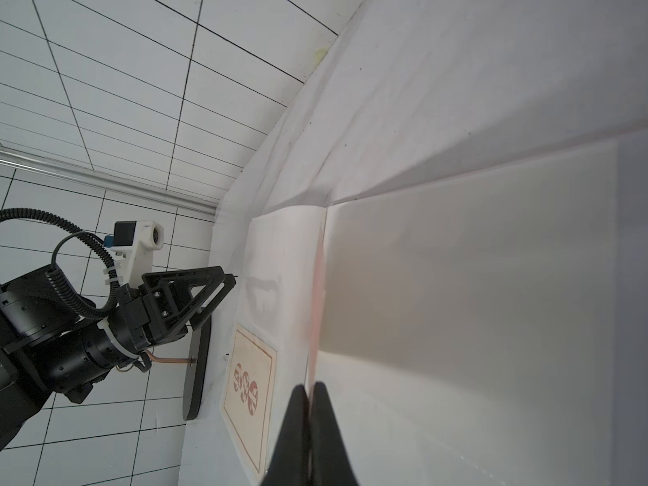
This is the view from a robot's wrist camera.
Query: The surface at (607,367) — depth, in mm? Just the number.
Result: 89
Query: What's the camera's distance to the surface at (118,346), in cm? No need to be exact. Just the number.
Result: 28
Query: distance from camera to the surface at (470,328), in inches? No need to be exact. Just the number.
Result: 5
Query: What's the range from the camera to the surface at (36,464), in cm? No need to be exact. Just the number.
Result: 51
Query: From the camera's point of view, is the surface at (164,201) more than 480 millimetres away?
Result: yes
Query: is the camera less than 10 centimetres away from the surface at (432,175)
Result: no
